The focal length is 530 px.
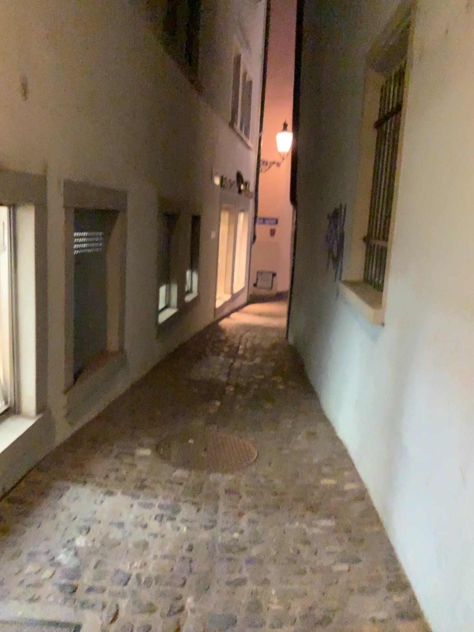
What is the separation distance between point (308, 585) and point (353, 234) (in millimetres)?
2544

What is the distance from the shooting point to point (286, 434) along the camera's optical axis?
3973 millimetres

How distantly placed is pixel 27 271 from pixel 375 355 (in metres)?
1.96

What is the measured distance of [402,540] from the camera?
2.20m

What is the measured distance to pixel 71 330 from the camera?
3486mm

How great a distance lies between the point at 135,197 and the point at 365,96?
204cm

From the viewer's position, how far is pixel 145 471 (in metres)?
3.16

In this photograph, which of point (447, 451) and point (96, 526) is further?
point (96, 526)

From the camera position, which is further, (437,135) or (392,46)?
(392,46)

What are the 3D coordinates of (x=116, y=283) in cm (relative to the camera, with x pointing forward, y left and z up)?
(443, 101, 21)

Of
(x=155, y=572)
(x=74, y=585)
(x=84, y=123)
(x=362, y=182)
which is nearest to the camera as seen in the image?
(x=74, y=585)

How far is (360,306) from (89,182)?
1950mm

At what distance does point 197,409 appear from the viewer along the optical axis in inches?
177

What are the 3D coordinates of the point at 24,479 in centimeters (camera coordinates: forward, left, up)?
(285, 114, -92)

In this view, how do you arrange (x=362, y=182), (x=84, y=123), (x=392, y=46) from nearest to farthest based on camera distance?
1. (x=392, y=46)
2. (x=84, y=123)
3. (x=362, y=182)

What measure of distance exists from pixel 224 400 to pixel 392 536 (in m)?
2.62

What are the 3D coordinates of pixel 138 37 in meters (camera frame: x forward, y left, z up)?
(4.39, 0.81, 2.27)

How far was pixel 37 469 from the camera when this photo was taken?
3.01 metres

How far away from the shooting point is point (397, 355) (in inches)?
97.3

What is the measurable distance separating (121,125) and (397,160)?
2309 millimetres

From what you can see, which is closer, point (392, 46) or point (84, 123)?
point (392, 46)

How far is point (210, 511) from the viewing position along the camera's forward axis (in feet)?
9.00

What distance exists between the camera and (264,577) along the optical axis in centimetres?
219
